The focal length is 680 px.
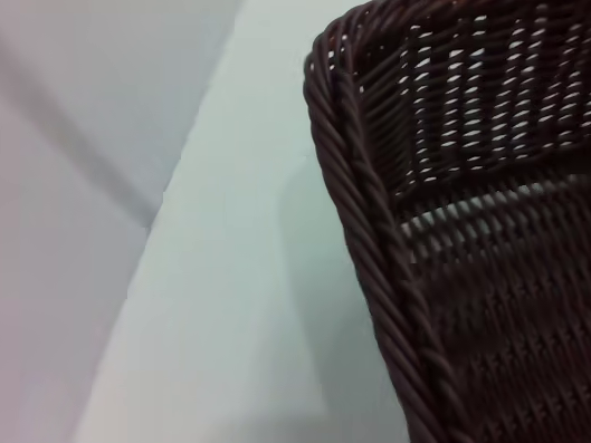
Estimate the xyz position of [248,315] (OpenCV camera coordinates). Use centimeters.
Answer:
(-2.7, 5.5, 39.9)

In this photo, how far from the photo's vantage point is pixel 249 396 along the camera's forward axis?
1.255 ft

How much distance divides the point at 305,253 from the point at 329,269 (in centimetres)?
1.8

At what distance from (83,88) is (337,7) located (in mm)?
207

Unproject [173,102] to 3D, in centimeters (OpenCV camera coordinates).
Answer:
(-7.6, -7.4, 42.3)

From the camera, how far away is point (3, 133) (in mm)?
297

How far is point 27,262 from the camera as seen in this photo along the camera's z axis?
32.7 cm

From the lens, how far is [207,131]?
45.4 cm

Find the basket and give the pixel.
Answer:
(530, 278)

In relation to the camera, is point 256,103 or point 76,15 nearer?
point 76,15

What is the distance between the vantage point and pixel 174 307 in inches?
16.32

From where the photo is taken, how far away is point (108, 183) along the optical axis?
1.236ft

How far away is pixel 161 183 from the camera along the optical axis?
0.43 meters

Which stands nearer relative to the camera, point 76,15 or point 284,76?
point 76,15

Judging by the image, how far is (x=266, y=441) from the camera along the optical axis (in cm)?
37.0

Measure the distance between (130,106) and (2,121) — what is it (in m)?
0.09

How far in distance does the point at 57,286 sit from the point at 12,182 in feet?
0.22
